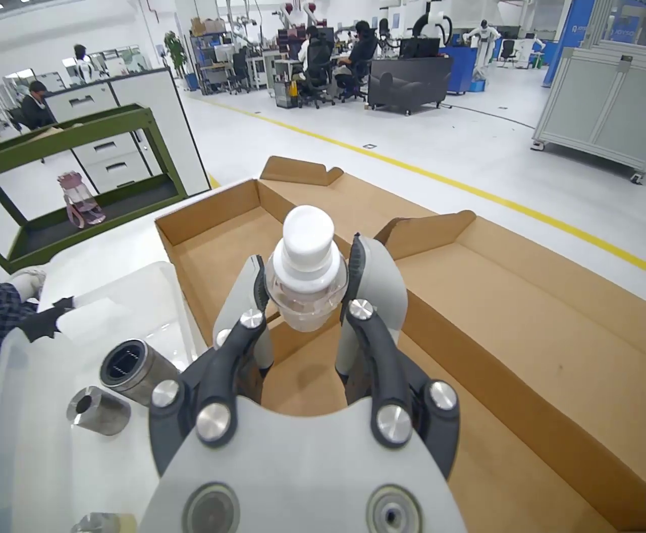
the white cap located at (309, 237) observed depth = 8.2 cm.
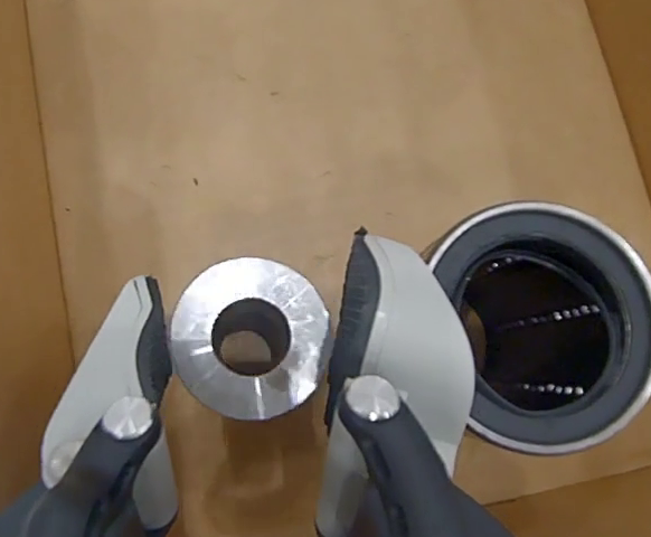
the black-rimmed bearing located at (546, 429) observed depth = 10.8 cm.
